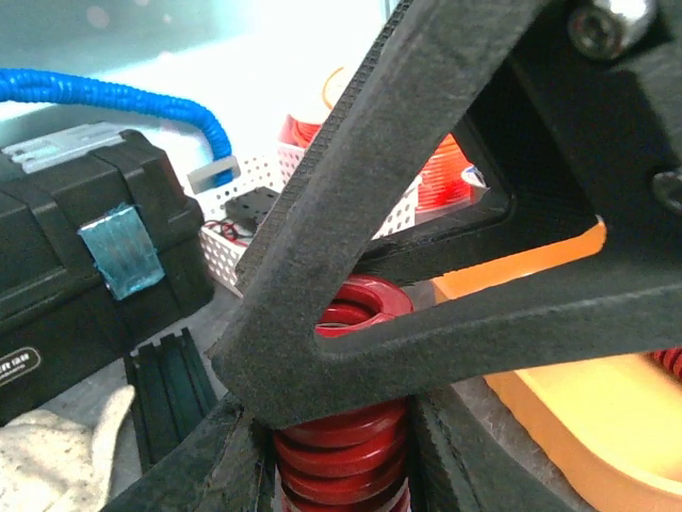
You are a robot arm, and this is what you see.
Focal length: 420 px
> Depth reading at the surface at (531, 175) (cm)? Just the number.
10.0
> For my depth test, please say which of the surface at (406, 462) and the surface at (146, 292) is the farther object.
surface at (146, 292)
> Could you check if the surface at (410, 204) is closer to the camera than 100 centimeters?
Yep
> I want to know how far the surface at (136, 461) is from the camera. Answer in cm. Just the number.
30.7
